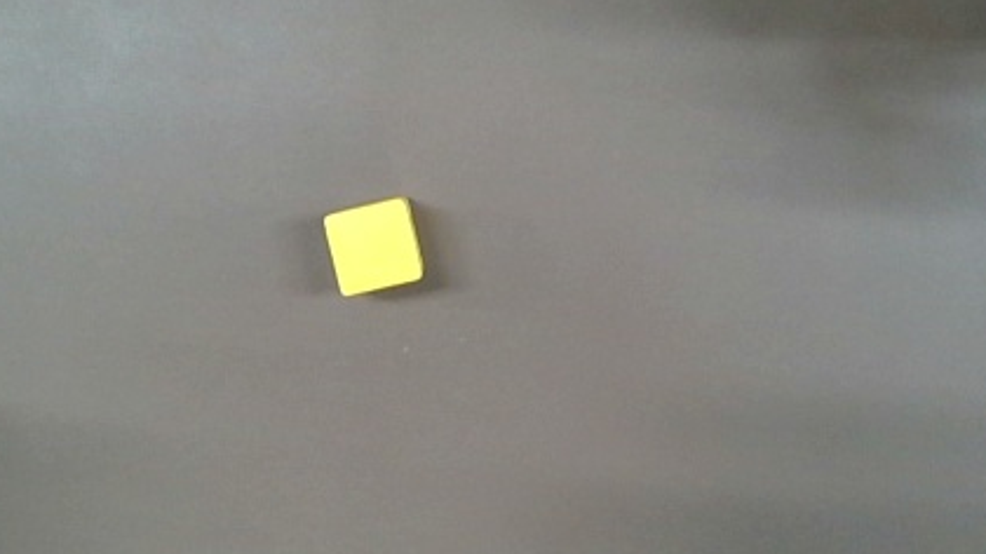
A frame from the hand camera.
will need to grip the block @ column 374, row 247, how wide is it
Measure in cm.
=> Looks like 5.4 centimetres.
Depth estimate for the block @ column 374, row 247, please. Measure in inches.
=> Maybe 21.1 inches.
